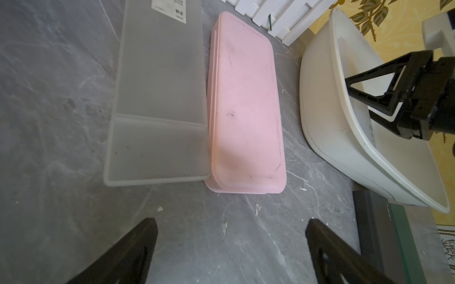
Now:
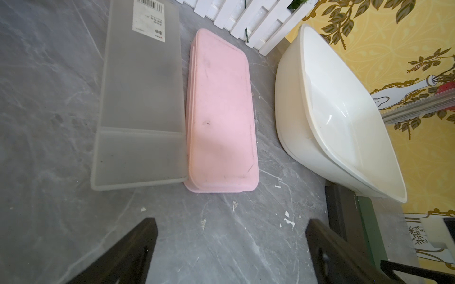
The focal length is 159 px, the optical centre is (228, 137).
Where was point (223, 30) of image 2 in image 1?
[244, 17]
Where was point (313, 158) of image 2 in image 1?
[346, 159]
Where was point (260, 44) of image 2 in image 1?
[283, 33]
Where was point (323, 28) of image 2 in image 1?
[351, 17]
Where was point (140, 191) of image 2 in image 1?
[156, 188]
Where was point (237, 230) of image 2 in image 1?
[261, 236]
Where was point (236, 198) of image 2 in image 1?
[259, 200]
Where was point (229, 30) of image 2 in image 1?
[251, 17]
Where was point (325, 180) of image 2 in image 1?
[354, 184]
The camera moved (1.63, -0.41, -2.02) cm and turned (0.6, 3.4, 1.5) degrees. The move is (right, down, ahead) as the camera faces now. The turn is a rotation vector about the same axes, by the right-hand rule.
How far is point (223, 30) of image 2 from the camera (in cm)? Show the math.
Match in image 1: (244, 17)
Lens distortion: small, but non-square pixels can throw off triangulation
Depth: about 28.9 cm
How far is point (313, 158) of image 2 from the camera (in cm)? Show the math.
Match in image 1: (346, 159)
Lens distortion: small
Corrected for the turn = (346, 159) rotated by (-0.6, -3.4, -1.5) degrees = (333, 157)
Disparity in x = 333 - 313 = 20 px
Pixels from centre = 333 - 228 = 105 px
Depth = (focal length * move right - pixels from centre * move ahead) / disparity = (159 * 1.63 - 105 * (-2.02)) / 20 = (259.17 - (-212.1)) / 20 = 471.27 / 20 = 23.6 cm
